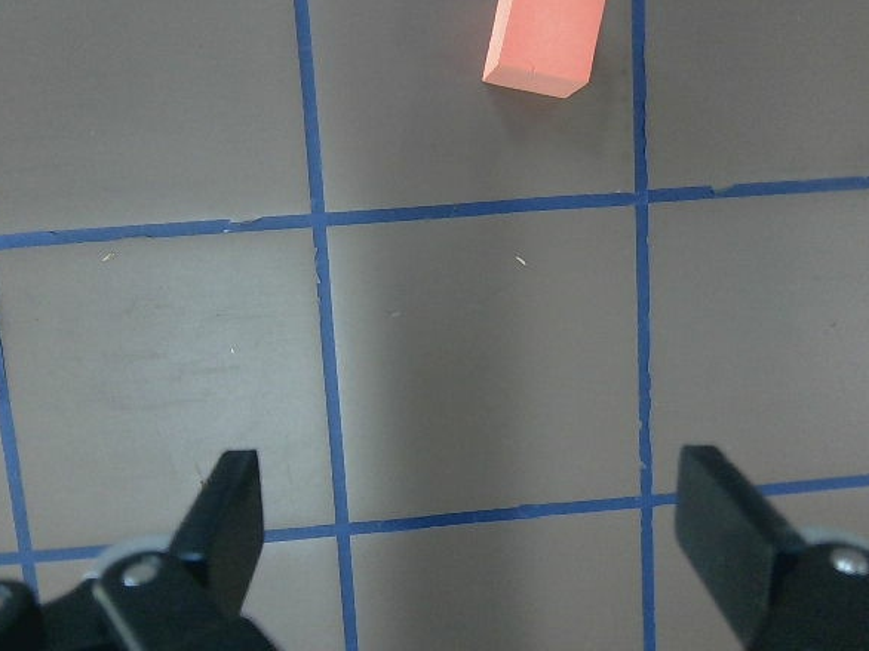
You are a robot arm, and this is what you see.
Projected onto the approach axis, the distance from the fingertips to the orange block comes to 31.5 cm.
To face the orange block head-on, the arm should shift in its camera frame up.
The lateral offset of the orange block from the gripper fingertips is 6.2 cm right.
